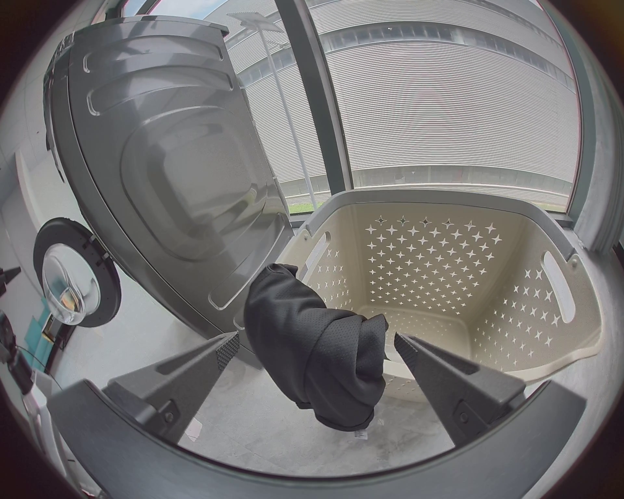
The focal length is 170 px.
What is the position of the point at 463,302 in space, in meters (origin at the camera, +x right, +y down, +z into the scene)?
(0.352, 0.126, 0.299)

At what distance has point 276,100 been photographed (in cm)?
54.7

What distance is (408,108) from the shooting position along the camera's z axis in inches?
17.98

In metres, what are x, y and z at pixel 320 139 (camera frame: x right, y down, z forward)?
(0.030, -0.402, 0.559)

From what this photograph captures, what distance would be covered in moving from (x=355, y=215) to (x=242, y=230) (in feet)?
0.745

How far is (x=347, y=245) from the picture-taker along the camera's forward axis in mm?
329

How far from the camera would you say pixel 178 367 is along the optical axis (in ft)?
0.162

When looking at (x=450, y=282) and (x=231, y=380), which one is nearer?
(x=450, y=282)

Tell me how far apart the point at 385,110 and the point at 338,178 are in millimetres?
326

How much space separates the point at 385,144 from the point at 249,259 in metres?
0.657

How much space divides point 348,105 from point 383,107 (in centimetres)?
13.4

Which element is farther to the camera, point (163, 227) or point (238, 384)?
point (238, 384)

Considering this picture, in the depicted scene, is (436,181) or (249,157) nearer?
(249,157)

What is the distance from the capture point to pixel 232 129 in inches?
11.17

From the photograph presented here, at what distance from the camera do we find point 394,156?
601 millimetres

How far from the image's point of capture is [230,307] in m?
0.304

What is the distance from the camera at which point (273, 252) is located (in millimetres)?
435

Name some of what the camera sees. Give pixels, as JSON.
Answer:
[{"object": "black garment", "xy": [313, 344]}]
